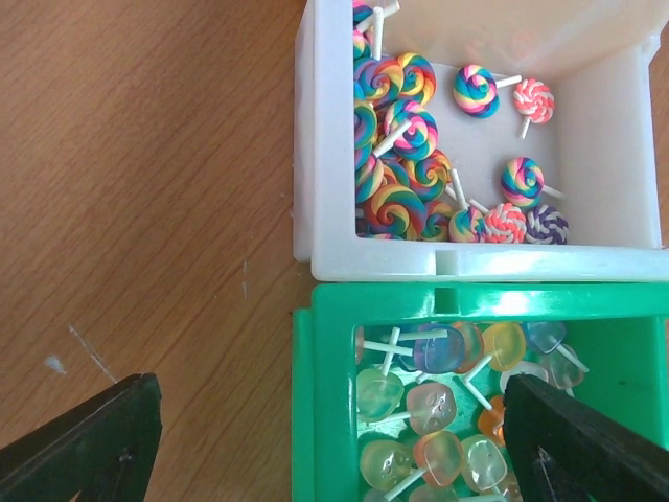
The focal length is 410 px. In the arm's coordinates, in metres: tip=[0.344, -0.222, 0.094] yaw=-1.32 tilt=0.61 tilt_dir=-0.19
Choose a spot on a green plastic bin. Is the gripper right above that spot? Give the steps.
Green plastic bin: pixel (625, 339)
Going straight down, the gripper lands at: (332, 399)
Gap right in the image ≈ 0.152 m
Gap up in the image ≈ 0.004 m
Image right, in the arm's axes = (cos(yaw), sin(yaw)) = (cos(-1.32), sin(-1.32)) = (0.248, -0.969)
Image up, in the arm's axes = (-sin(yaw), cos(yaw)) = (0.969, 0.248)
Move = gap right × image right + gap up × image up = 0.152 × (0.248, -0.969) + 0.004 × (0.969, 0.248) = (0.042, -0.146) m
New position = tip + move = (0.344, -0.222) + (0.042, -0.146) = (0.386, -0.368) m
Length of the move = √(0.042² + (-0.146)²) = 0.152 m
Lined up (within 0.02 m)? 0.152 ≥ 0.02, so no
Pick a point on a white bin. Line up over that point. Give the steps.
White bin: pixel (591, 49)
Going straight down, the gripper lands at: (332, 399)
Gap right in the image ≈ 0.140 m
Gap up in the image ≈ 0.139 m
Image right, in the arm's axes = (cos(yaw), sin(yaw)) = (cos(-1.32), sin(-1.32)) = (0.248, -0.969)
Image up, in the arm's axes = (-sin(yaw), cos(yaw)) = (0.969, 0.248)
Move = gap right × image right + gap up × image up = 0.140 × (0.248, -0.969) + 0.139 × (0.969, 0.248) = (0.169, -0.101) m
New position = tip + move = (0.344, -0.222) + (0.169, -0.101) = (0.513, -0.323) m
Length of the move = √(0.169² + (-0.101)²) = 0.197 m
Already lined up (within 0.02 m)? 0.197 ≥ 0.02, so no
